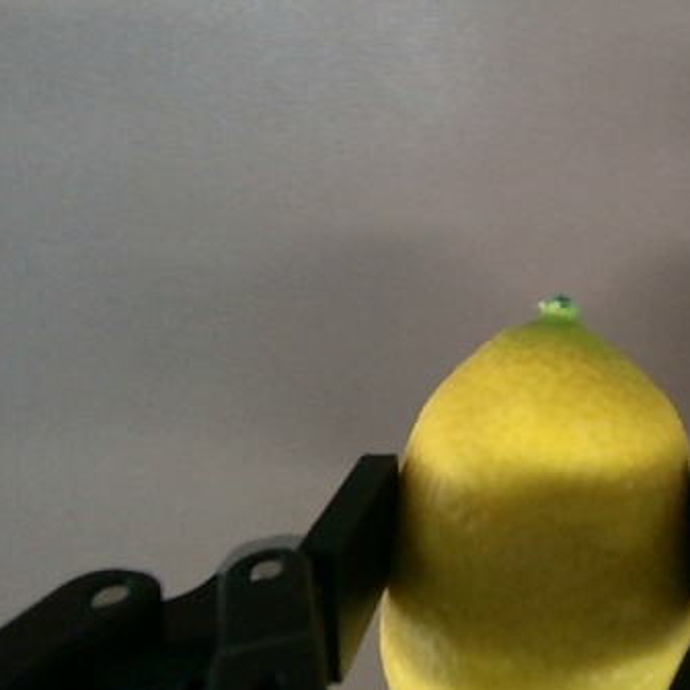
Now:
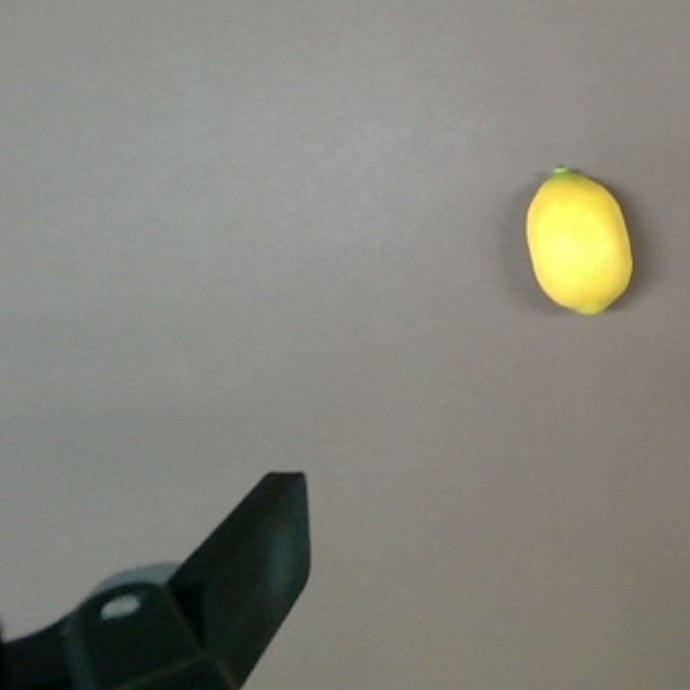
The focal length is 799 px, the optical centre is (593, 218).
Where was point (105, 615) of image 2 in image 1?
on the gripper
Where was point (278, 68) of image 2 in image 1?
out of view
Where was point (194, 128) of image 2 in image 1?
out of view
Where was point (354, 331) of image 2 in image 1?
[24, 504]
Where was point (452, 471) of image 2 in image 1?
out of view
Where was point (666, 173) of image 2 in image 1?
[616, 314]
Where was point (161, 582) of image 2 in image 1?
on the gripper
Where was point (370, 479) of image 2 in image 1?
out of view
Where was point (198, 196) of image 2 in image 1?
out of view
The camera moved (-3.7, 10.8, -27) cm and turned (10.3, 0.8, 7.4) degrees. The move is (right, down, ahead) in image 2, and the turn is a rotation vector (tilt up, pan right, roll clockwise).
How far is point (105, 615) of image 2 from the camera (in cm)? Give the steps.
Match in image 1: it moves with the camera, so can't triangulate
Depth ~ 10.2 cm
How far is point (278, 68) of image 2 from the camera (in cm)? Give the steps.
Match in image 1: out of view, so can't triangulate
Depth ~ 53.3 cm
